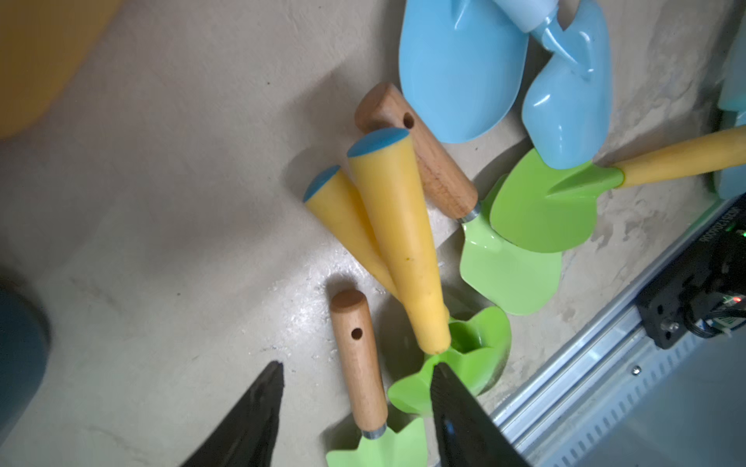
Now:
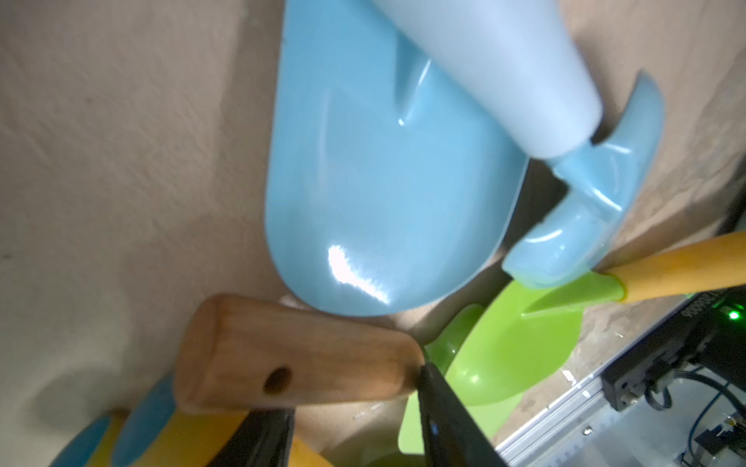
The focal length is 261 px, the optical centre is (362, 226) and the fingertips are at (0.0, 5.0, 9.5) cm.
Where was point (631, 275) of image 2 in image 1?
[627, 165]
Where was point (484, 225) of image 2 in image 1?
[501, 87]
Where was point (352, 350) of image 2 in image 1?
[437, 166]
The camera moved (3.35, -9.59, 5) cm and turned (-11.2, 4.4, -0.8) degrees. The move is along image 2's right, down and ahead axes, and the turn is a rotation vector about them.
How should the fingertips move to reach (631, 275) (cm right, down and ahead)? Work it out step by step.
In image 1: (627, 165)
Lens distortion: small
With the camera's turn undone = (627, 165) rotated by (11.2, -4.4, 0.8) degrees = (605, 118)
Parallax in y = 118 - 275 = -157 px
Pixels from centre = 118 - 226 = -108 px
Depth = (focal length * move down - pixels from centre * move ahead) / parallax = (261 * (-9.59) - (-108) * 5) / (-157) = (-2502.99 - (-540)) / (-157) = -1962.99 / (-157) = 12.5 cm
Right of the camera = (x - centre x) * depth / focal length = (631 - 362) * 12.5 / 261 = 12.9 cm
Down from the camera = (y - centre y) * depth / focal length = (275 - 226) * 12.5 / 261 = 2.3 cm
From the fingertips = (right, down, depth) - fingertips = (12.9, 2.3, 12.5) - (0.0, 5.0, 9.5) = (12.9, -2.7, 3.0) cm
Between the fingers? no
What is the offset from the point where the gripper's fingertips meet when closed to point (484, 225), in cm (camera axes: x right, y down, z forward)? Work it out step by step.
In image 1: (501, 87)
Lens distortion: small, but non-square pixels can throw off triangulation
Depth by eye: about 8.5 cm
Right of the camera = (x - centre x) * depth / focal length = (484 - 362) * 8.5 / 261 = 4.0 cm
Down from the camera = (y - centre y) * depth / focal length = (225 - 226) * 8.5 / 261 = 0.0 cm
From the fingertips = (right, down, depth) - fingertips = (4.0, 0.0, 8.5) - (0.0, 5.0, 9.5) = (4.0, -5.0, -1.0) cm
Between the fingers? no
